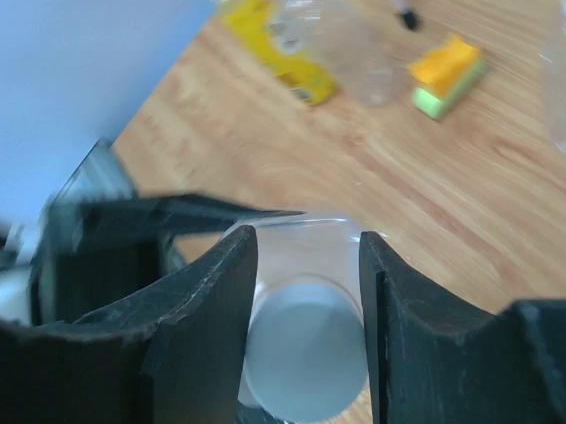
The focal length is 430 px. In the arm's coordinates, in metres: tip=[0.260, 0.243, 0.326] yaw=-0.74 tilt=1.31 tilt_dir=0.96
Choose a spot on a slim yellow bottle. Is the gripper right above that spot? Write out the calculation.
Slim yellow bottle: pixel (247, 8)
Where the gripper would land: (466, 317)
Error right in the picture ≈ -0.148 m
Error up in the picture ≈ 0.293 m
Picture right, in the arm's axes = (cos(yaw), sin(yaw)) = (cos(-0.74), sin(-0.74)) = (0.738, -0.674)
Picture up, in the arm's axes = (-sin(yaw), cos(yaw)) = (0.674, 0.738)
Move = error right × picture right + error up × picture up = -0.148 × (0.738, -0.674) + 0.293 × (0.674, 0.738) = (0.088, 0.316) m
New position = tip + move = (0.260, 0.243) + (0.088, 0.316) = (0.348, 0.559) m
Length of the move = √(0.088² + 0.316²) = 0.328 m
Lined up (within 0.02 m)? 0.328 ≥ 0.02, so no
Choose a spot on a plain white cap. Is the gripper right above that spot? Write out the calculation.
Plain white cap: pixel (305, 346)
Where the gripper would land: (466, 317)
Error right in the picture ≈ 0.006 m, ignoring height (the point only appears left of the landing spot because of the viewpoint)
Error up in the picture ≈ -0.036 m
Picture right, in the arm's axes = (cos(yaw), sin(yaw)) = (cos(-0.74), sin(-0.74)) = (0.738, -0.674)
Picture up, in the arm's axes = (-sin(yaw), cos(yaw)) = (0.674, 0.738)
Move = error right × picture right + error up × picture up = 0.006 × (0.738, -0.674) + (-0.036) × (0.674, 0.738) = (-0.020, -0.031) m
New position = tip + move = (0.260, 0.243) + (-0.020, -0.031) = (0.240, 0.212) m
Length of the move = √((-0.020)² + (-0.031)²) = 0.037 m
Lined up (within 0.02 m)? 0.037 ≥ 0.02, so no
